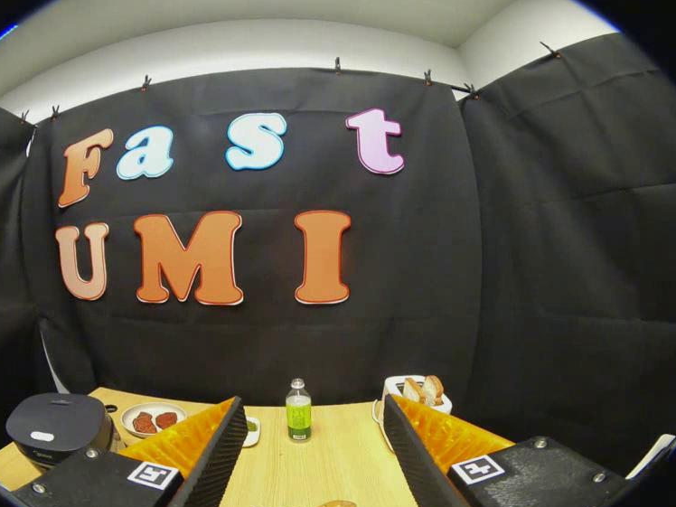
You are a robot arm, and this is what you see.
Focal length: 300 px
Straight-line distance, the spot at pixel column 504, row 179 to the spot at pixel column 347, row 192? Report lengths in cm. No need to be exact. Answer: 56cm
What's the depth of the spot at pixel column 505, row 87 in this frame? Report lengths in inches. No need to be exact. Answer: 31in
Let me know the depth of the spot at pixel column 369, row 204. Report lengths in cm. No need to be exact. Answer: 91cm
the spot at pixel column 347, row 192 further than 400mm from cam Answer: Yes
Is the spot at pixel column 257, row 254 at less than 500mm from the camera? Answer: No
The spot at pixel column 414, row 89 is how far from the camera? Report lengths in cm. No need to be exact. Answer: 96cm
